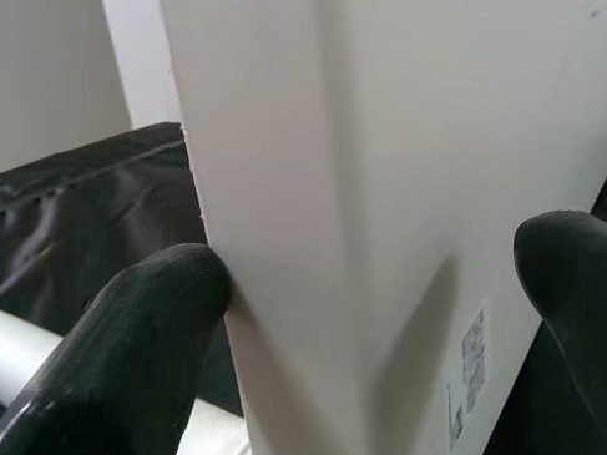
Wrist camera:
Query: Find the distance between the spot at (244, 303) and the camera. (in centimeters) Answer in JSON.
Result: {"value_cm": 9.7}
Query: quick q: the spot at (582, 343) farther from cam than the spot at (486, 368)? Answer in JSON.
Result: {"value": false}
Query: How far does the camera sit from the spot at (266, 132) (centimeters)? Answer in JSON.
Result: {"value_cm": 7.9}
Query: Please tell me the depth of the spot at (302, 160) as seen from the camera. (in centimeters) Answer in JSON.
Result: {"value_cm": 7.7}
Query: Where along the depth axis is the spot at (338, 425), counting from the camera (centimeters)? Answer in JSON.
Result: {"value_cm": 9.8}
